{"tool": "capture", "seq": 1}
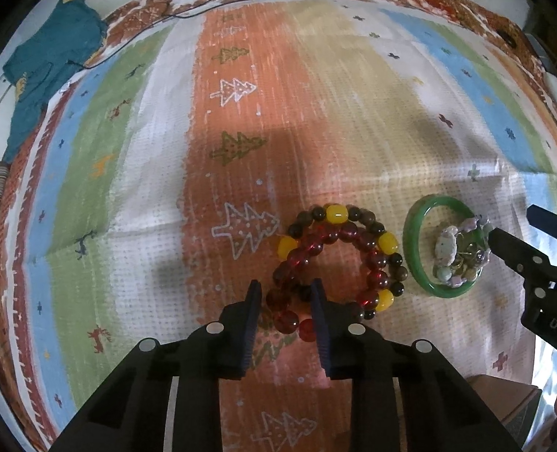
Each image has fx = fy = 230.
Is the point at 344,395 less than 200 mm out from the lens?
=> Yes
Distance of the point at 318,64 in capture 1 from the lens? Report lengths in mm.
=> It's roughly 180 mm from the lens.
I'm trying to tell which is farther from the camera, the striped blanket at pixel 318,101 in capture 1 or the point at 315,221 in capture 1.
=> Farther: the striped blanket at pixel 318,101 in capture 1
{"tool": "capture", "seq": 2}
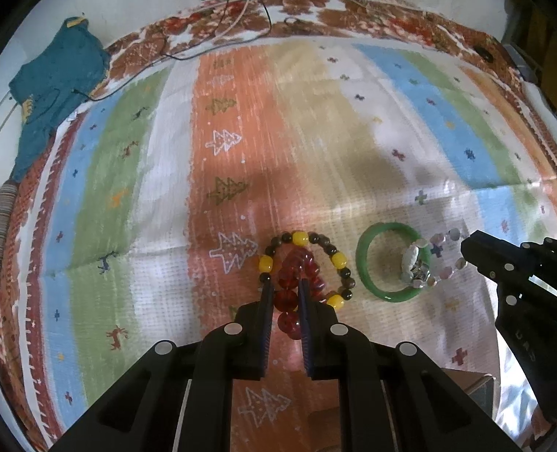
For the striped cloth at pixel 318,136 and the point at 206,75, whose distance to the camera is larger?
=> I think the point at 206,75.
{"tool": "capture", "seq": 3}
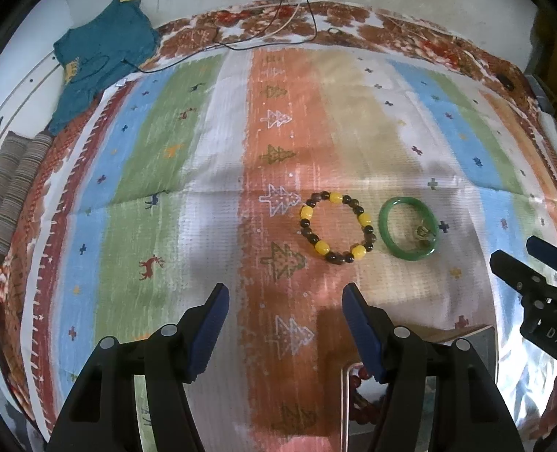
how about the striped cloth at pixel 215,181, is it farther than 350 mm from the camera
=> No
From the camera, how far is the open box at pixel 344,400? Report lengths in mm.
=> It's 102 mm away.
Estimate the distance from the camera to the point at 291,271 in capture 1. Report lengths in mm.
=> Roughly 122 mm.
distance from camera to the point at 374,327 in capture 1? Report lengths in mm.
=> It's 119 mm away.
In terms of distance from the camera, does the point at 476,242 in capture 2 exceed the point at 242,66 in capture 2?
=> No
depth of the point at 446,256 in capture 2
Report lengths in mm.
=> About 175 mm from the camera.
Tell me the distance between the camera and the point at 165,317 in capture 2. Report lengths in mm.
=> Depth: 167 mm.
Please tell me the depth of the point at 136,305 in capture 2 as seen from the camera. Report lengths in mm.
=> I'd estimate 170 mm.
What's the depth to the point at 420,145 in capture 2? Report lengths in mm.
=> About 225 mm.
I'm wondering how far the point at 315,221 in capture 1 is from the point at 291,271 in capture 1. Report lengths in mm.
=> Just about 35 mm.
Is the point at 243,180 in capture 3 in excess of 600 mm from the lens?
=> No
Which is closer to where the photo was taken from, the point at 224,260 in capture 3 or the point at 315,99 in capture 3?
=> The point at 224,260 in capture 3 is closest.
